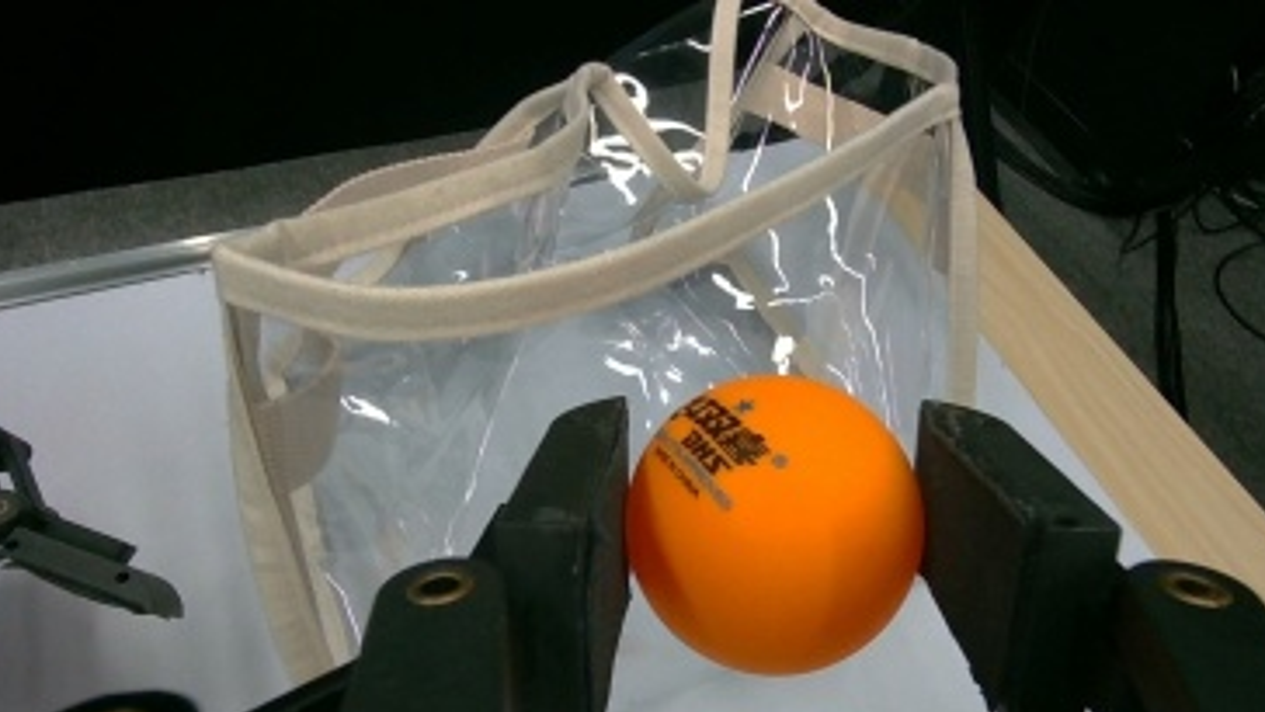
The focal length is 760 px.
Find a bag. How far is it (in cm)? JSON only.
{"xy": [693, 230], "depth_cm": 15.1}
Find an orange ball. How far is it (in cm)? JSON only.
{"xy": [776, 526], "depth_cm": 7.1}
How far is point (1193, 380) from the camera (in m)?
1.31
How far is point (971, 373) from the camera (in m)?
0.28
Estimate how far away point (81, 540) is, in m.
0.21
